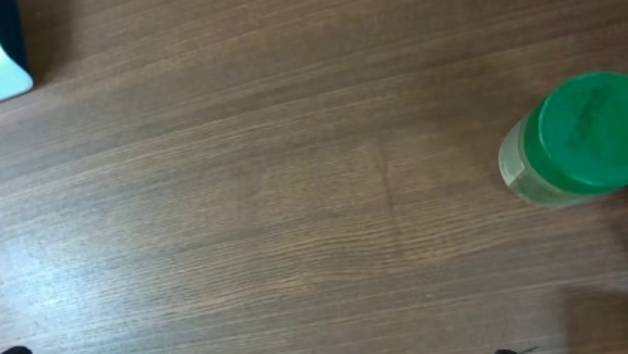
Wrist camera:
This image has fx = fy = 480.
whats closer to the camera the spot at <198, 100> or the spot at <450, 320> The spot at <450, 320> is nearer.
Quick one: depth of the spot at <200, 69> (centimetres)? It's roughly 40.6 cm from the lens.
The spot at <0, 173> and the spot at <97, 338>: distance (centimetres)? It comes to 17.6 cm.
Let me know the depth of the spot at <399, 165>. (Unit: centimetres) Close to 37.4 cm.
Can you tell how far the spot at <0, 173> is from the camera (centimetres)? 40.5 cm or so.
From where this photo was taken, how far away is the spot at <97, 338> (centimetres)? Approximately 36.7 cm.
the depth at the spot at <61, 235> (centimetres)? Somewhere near 38.8 cm.
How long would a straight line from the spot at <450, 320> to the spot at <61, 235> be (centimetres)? About 31.6 cm apart.
